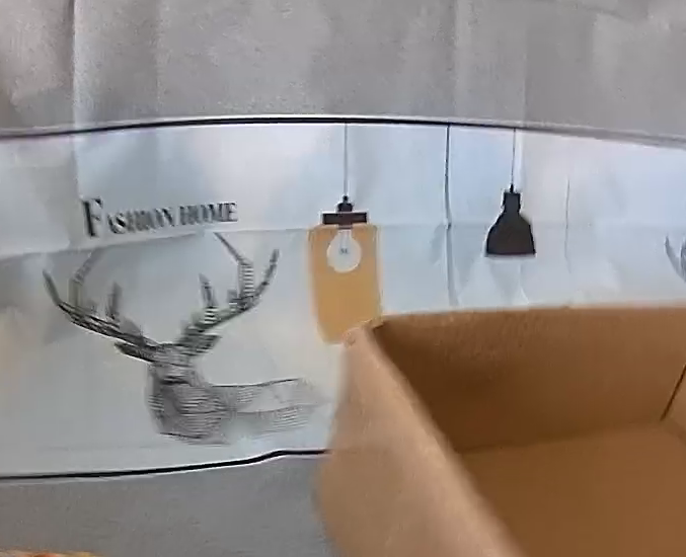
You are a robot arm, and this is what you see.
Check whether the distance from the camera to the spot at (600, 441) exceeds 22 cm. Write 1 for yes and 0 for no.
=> 1
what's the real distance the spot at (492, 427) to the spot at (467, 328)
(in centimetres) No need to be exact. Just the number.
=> 9
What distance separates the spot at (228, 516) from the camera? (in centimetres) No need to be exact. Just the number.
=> 43
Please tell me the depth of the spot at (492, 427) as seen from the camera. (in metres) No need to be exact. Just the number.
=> 0.47
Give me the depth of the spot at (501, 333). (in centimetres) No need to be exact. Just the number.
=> 43
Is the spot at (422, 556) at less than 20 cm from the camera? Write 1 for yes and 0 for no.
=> 0
